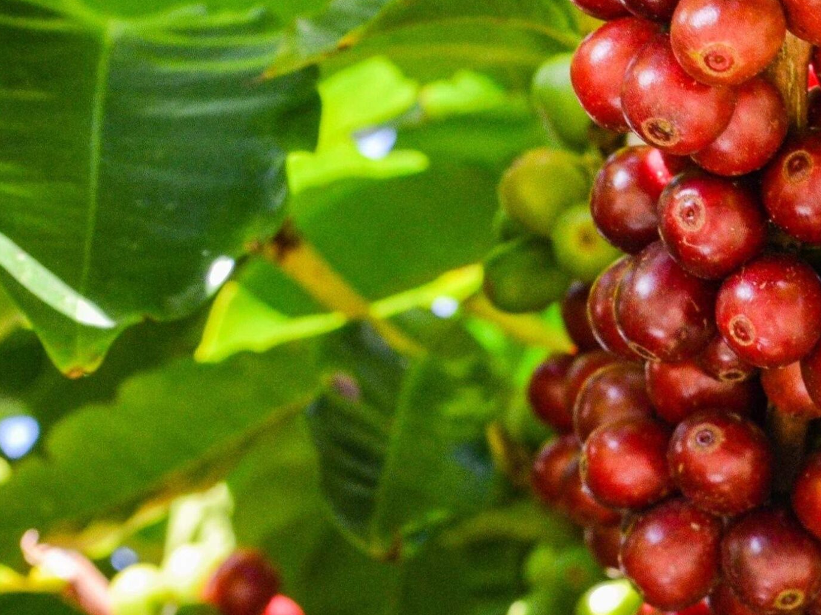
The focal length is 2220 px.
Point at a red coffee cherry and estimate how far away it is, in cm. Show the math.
Location: (673, 102)
Opposite edges: (629, 63), (714, 140)
Apparent span = √((714 − 629)² + (140 − 63)²) = 115 px
Real span ≈ 1.4 cm
Distance = focal length × real span / apparent span = 2220 × 1.4 / 115 = 27.0 cm
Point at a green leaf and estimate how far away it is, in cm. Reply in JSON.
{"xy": [85, 146], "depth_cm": 36.0}
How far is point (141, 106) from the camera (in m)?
0.374
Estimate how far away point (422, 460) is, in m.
0.421
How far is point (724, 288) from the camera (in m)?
0.291
